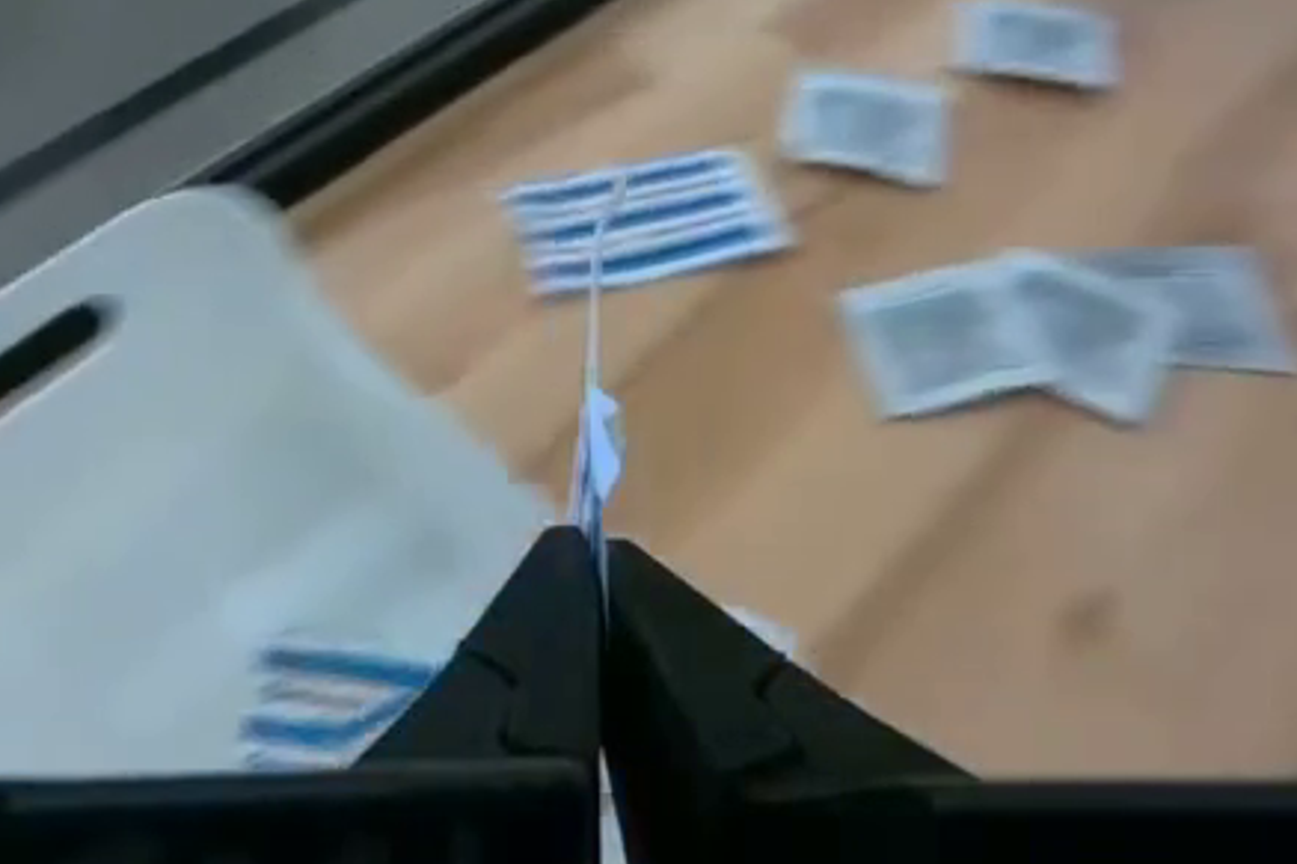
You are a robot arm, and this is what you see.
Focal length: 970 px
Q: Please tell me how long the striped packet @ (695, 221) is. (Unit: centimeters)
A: The longest visible dimension of the striped packet @ (695, 221) is 8.9 cm.
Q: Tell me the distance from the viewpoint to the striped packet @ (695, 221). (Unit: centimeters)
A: The striped packet @ (695, 221) has a depth from the camera of 33.2 cm.
